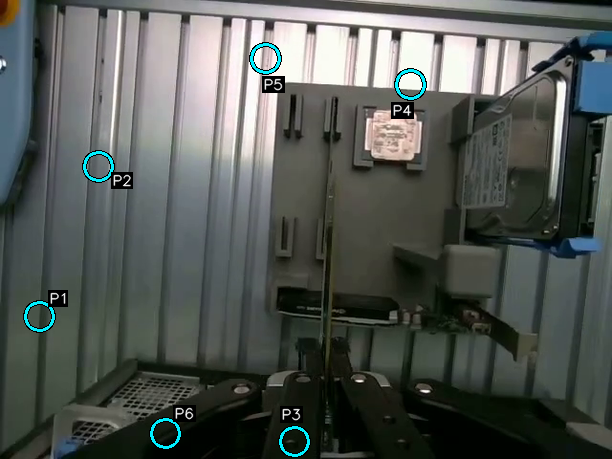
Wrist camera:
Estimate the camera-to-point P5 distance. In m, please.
0.355

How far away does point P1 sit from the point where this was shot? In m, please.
0.362

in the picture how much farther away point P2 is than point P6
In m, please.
0.279

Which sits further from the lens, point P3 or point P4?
point P4

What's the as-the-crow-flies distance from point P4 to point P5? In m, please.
0.139

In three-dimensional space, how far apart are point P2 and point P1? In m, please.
0.156

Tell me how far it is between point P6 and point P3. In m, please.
0.027

